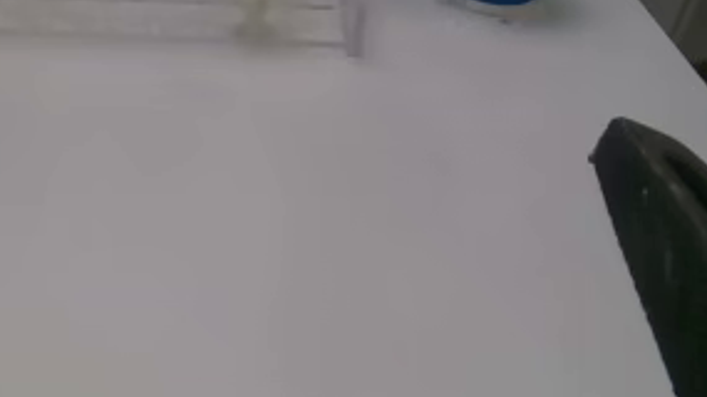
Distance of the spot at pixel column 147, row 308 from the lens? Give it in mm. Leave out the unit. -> 315
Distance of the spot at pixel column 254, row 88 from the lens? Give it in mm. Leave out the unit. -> 440
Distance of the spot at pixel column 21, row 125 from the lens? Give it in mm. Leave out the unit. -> 390
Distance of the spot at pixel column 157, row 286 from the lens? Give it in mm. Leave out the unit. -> 324
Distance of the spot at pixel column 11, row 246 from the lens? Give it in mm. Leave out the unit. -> 329
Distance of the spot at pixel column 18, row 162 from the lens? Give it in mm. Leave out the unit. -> 369
